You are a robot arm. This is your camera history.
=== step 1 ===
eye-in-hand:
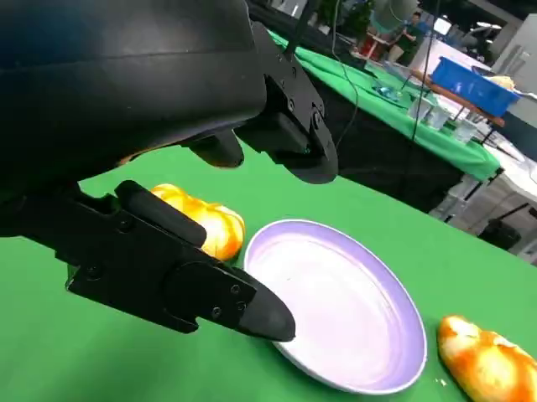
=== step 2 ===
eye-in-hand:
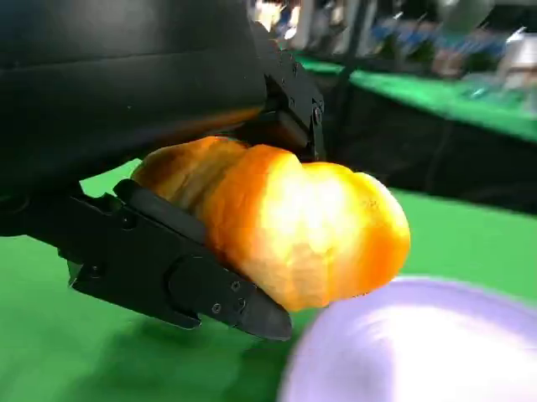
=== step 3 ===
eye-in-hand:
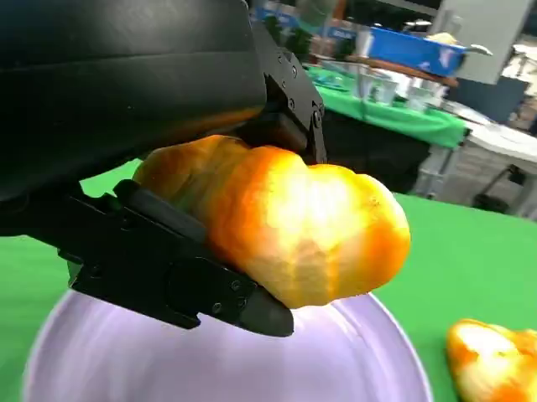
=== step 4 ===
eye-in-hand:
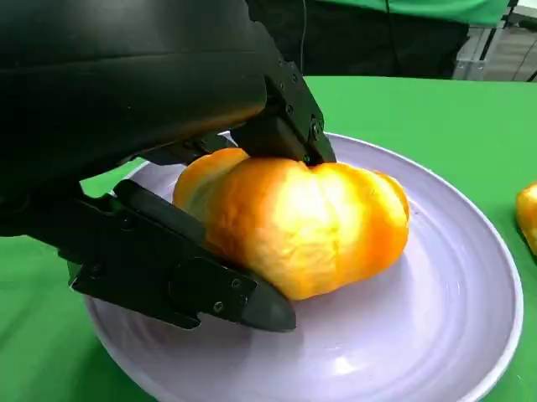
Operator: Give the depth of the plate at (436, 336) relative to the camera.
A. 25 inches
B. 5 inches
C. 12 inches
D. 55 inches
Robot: B. 5 inches
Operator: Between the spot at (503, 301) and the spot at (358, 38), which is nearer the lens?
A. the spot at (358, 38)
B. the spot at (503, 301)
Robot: B. the spot at (503, 301)
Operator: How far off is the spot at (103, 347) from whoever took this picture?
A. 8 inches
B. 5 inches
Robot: B. 5 inches
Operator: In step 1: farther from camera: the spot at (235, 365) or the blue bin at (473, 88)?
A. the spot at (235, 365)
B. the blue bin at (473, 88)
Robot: B. the blue bin at (473, 88)
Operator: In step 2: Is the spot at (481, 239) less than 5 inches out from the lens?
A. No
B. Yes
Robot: A. No
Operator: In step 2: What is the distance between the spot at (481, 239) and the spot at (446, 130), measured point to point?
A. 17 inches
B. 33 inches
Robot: A. 17 inches
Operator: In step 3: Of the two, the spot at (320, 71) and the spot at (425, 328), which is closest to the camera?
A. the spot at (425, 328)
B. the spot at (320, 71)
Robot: A. the spot at (425, 328)
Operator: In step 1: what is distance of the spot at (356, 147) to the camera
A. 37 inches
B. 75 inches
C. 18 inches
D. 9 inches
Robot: A. 37 inches
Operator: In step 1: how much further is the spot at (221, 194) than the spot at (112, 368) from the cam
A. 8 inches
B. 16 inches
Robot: A. 8 inches
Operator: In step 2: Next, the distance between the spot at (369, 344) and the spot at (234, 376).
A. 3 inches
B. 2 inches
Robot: A. 3 inches
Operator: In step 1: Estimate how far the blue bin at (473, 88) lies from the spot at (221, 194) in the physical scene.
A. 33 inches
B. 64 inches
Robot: A. 33 inches
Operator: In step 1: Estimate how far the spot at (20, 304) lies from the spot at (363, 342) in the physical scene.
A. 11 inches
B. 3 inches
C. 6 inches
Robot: A. 11 inches
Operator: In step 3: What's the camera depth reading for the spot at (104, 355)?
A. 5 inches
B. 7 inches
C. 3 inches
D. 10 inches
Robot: B. 7 inches
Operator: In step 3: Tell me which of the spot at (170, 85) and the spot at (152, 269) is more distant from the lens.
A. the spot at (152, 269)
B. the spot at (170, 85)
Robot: A. the spot at (152, 269)
